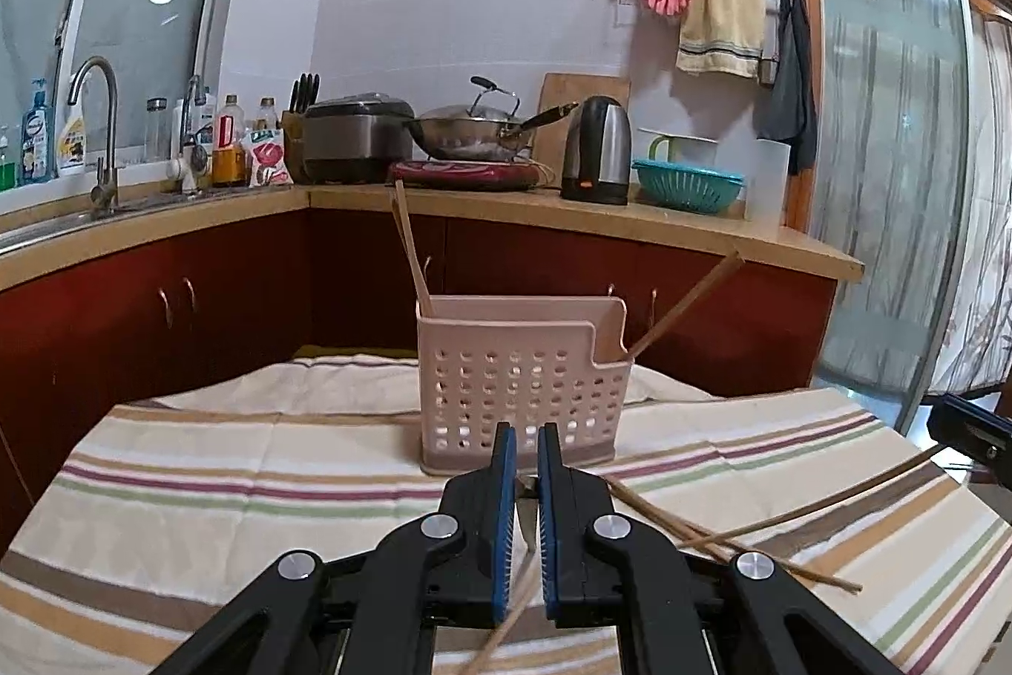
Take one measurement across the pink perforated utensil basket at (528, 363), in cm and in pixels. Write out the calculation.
Real size ~ 17.6 cm
Edge pixels: (420, 385), (628, 378)
Size in pixels = sqrt((628 - 420)**2 + (385 - 378)**2) = 208 px
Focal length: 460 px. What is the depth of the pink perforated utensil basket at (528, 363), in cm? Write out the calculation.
Distance from the camera = focal length * real size / size in pixels = 460 * 17.6 / 208 = 38.9 cm
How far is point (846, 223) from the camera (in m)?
1.306
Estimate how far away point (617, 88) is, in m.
1.151
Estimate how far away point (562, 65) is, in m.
1.197
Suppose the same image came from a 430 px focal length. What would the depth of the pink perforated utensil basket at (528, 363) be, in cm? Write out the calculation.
Distance from the camera = focal length * real size / size in pixels = 430 * 17.6 / 208 = 36.4 cm
